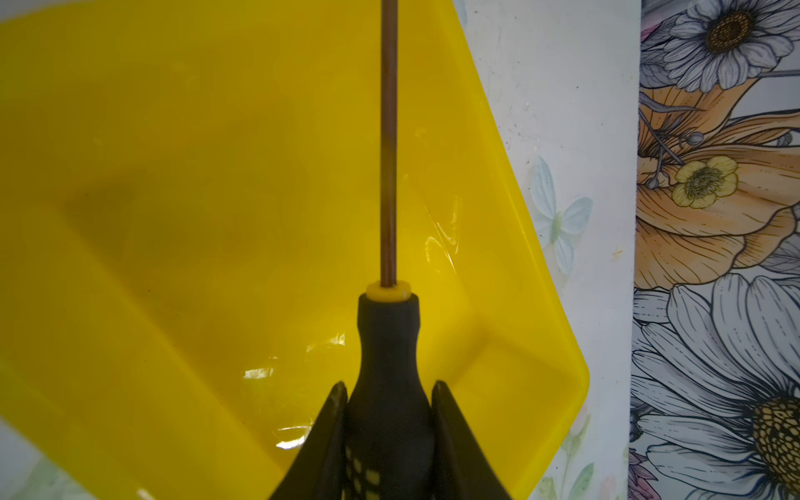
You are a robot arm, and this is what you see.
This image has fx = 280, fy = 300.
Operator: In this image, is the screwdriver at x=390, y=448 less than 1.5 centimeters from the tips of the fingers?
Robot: no
